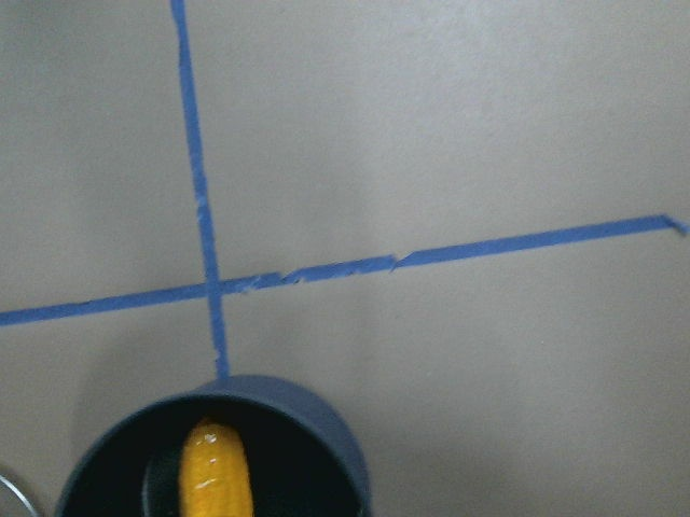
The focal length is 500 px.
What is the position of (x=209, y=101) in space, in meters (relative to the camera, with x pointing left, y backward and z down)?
(0.098, -0.357, -0.111)

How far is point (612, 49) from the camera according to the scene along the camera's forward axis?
0.339 m

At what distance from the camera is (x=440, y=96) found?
13.60 inches

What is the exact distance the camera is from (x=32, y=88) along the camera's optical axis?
0.366m

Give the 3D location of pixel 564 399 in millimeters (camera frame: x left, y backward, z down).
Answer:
(-145, -332, 95)

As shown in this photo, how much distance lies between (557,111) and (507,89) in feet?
0.122

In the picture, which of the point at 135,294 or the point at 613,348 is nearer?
the point at 613,348

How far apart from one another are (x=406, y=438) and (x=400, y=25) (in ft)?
0.941

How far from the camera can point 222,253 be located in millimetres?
352

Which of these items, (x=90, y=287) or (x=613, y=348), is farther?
(x=90, y=287)

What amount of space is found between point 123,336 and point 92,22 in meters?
0.231

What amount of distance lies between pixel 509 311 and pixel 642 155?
13.8 centimetres

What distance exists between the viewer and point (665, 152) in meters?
0.334

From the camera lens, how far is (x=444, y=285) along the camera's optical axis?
1.118 feet

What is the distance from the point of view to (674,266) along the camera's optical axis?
1.087ft

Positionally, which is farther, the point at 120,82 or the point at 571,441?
the point at 120,82

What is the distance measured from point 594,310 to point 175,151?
1.018 feet

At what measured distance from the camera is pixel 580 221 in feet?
1.104

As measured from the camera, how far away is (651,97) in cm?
33.6

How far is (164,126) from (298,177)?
104mm

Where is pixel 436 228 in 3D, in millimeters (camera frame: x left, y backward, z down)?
(-62, -343, -19)
